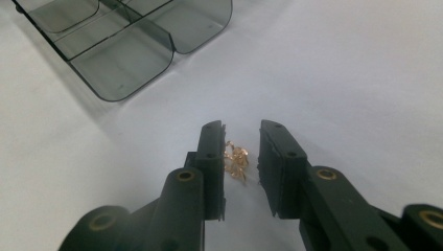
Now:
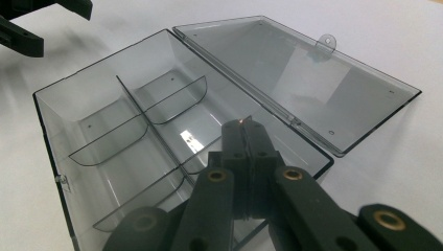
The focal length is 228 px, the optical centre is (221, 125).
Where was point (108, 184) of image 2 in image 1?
[68, 43]
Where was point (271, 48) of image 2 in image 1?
out of view
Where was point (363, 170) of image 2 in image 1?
[270, 9]
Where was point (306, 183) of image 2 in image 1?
on the gripper
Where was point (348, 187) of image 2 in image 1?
[259, 19]
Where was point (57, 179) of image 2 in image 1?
[17, 4]
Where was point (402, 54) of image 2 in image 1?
out of view
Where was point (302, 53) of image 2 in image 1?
out of view
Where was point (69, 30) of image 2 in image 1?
out of view
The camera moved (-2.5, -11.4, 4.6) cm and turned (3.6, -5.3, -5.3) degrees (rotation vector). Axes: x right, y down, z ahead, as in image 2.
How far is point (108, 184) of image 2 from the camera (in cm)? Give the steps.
Match in image 1: (68, 43)
Lens distortion: small
Corrected for the turn = (68, 43) rotated by (-3.6, 5.3, 5.3) degrees = (106, 51)
Parallax in y = 51 - 184 = -133 px
Pixels from centre = 51 - 125 = -74 px
Depth = (focal length * move down - pixels from centre * move ahead) / parallax = (228 * (-11.4) - (-74) * 4.6) / (-133) = (-2599.2 - (-340.4)) / (-133) = -2258.8 / (-133) = 17.0 cm
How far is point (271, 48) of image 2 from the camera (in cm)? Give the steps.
Match in image 1: out of view, so can't triangulate
Depth by eye: about 24.3 cm
